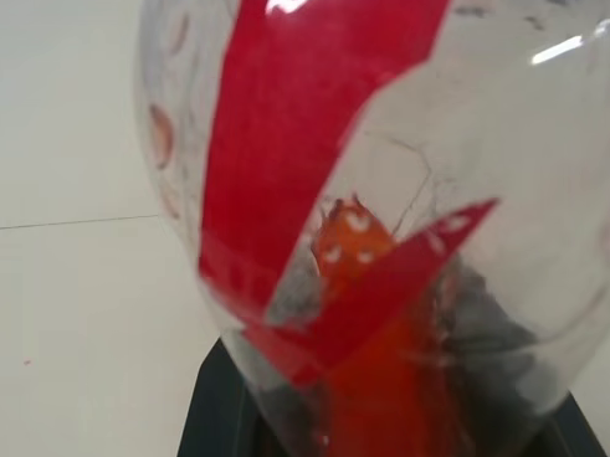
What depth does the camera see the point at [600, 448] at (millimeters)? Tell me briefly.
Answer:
I'd estimate 64mm.
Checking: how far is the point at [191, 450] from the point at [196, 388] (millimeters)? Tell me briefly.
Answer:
Somewhere around 8mm.
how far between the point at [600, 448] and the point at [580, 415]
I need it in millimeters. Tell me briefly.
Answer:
Approximately 5mm.
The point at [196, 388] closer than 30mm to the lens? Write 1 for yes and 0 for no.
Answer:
0
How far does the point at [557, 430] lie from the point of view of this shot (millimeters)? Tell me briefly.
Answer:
I'd say 63mm.
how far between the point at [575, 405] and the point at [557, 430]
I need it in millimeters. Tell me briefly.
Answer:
Just about 11mm.
